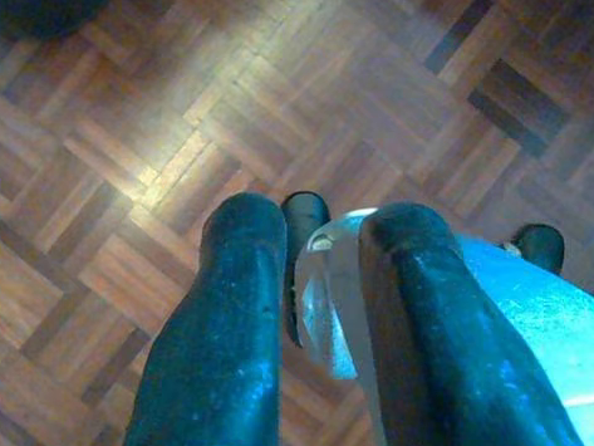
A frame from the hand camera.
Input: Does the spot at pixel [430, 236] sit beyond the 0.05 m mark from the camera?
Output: Yes
